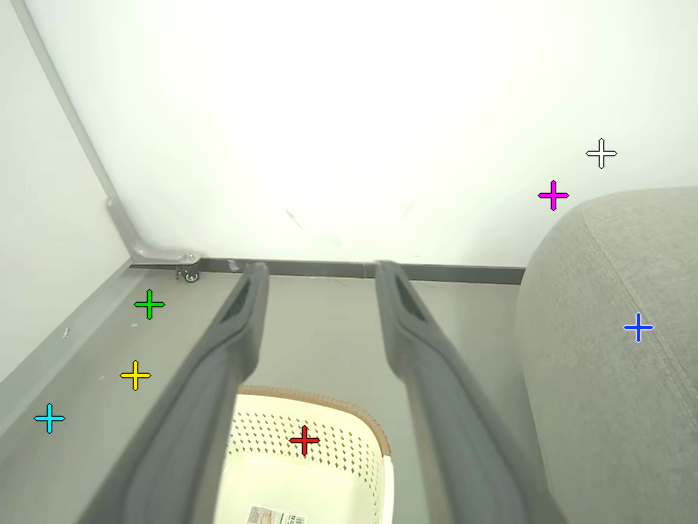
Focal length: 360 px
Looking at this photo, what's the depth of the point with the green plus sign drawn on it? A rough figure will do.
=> ~94 cm
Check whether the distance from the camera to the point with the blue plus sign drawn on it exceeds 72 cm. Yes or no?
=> No
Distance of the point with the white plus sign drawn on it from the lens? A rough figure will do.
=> ~69 cm
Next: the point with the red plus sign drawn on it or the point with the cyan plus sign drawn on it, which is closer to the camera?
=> The point with the red plus sign drawn on it
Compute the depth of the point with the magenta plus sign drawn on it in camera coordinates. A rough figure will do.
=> ~75 cm
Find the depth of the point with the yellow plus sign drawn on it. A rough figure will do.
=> ~74 cm
